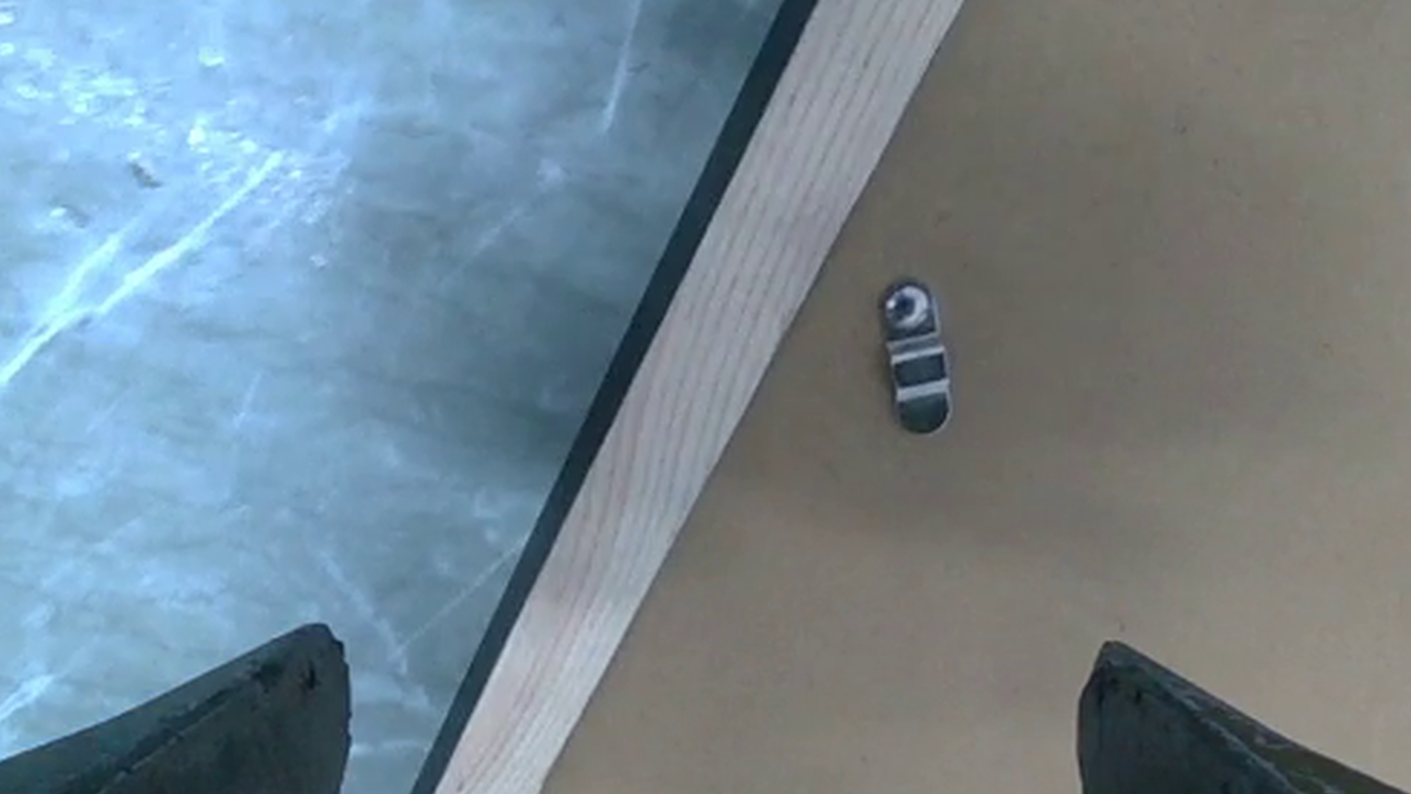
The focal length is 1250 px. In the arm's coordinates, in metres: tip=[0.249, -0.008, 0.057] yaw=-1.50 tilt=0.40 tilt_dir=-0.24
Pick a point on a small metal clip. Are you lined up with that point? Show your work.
Small metal clip: pixel (921, 353)
Where the gripper would land: (685, 473)
Error right in the image ≈ 0.034 m
Error up in the image ≈ 0.020 m
Image right, in the arm's axes = (cos(yaw), sin(yaw)) = (cos(-1.50), sin(-1.50)) = (0.071, -0.997)
Image up, in the arm's axes = (-sin(yaw), cos(yaw)) = (0.997, 0.071)
Move = error right × image right + error up × image up = 0.034 × (0.071, -0.997) + 0.020 × (0.997, 0.071) = (0.022, -0.032) m
Target = tip + move = (0.249, -0.008) + (0.022, -0.032) = (0.271, -0.040) m
Length of the move = √(0.022² + (-0.032)²) = 0.039 m
Lined up (within 0.02 m)? 0.039 ≥ 0.02, so no
